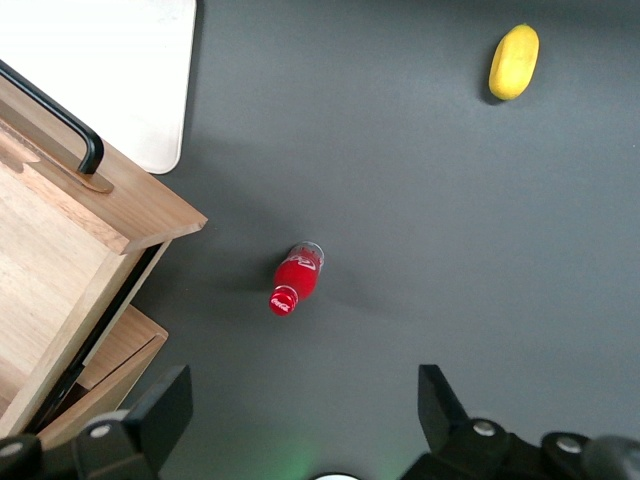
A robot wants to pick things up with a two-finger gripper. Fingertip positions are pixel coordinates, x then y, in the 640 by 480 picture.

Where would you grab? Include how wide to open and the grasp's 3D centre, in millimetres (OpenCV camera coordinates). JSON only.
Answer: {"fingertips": [[266, 284], [306, 303]], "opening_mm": 49, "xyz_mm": [-43, 60, 435]}

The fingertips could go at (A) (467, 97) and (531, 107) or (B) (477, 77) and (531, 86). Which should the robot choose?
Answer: B

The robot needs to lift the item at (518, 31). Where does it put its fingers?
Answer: [[477, 55], [543, 65]]

